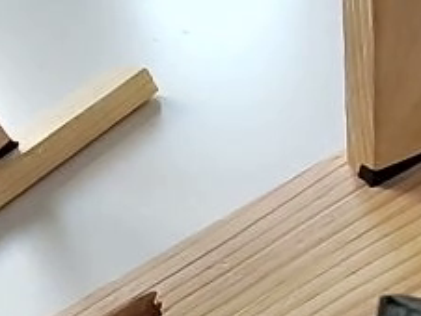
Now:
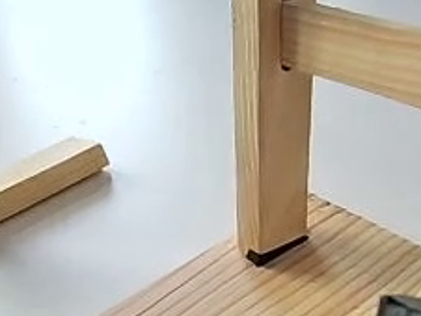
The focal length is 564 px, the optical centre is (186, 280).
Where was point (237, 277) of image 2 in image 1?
[344, 201]
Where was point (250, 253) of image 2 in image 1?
[362, 170]
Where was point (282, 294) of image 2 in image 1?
[401, 221]
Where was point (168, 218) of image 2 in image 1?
[272, 134]
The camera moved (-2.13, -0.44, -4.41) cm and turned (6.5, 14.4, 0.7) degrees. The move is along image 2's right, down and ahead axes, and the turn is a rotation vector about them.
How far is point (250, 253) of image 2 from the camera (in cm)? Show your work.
In image 1: (362, 170)
Lens distortion: small
Corrected for the turn = (362, 170) rotated by (-6.5, -14.4, -0.7) degrees = (212, 238)
Parallax in x = 212 - 250 = -38 px
Pixels from centre = 212 - 186 = 26 px
Depth = (focal length * move right - pixels from centre * move ahead) / parallax = (564 * (-2.13) - 26 * (-4.41)) / (-38) = (-1201.32 - (-114.66)) / (-38) = -1086.66 / (-38) = 28.6 cm
